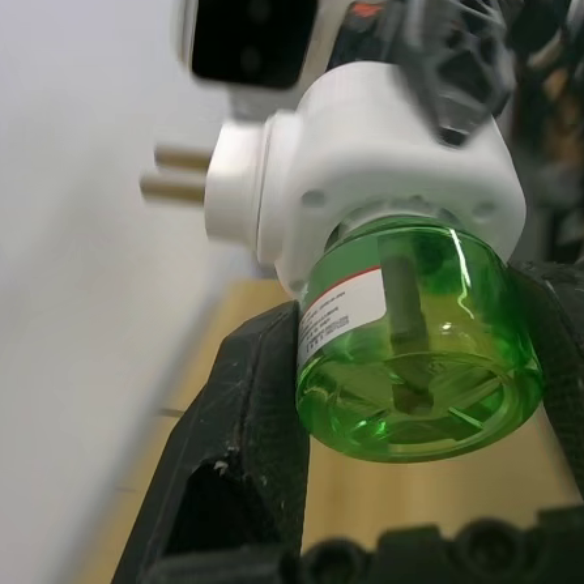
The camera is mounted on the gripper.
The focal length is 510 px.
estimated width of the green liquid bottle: 0.038 m.
